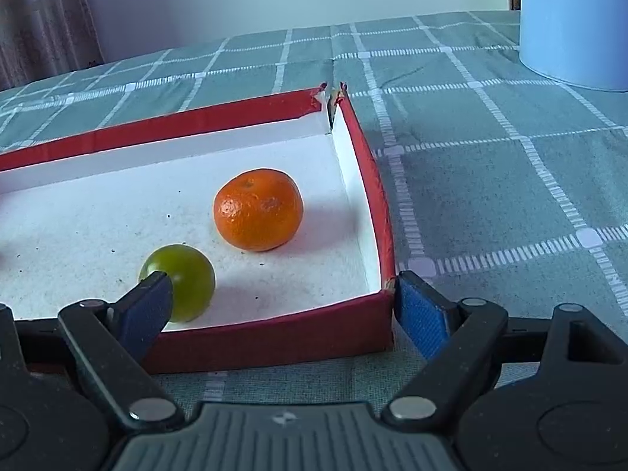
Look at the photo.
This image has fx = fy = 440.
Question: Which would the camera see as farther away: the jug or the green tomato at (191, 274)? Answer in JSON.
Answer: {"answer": "jug"}

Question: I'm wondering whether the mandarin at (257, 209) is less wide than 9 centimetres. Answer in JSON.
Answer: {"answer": true}

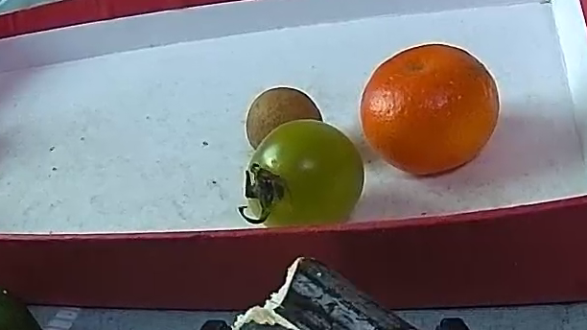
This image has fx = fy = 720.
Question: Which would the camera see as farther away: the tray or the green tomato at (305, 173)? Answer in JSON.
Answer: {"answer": "tray"}

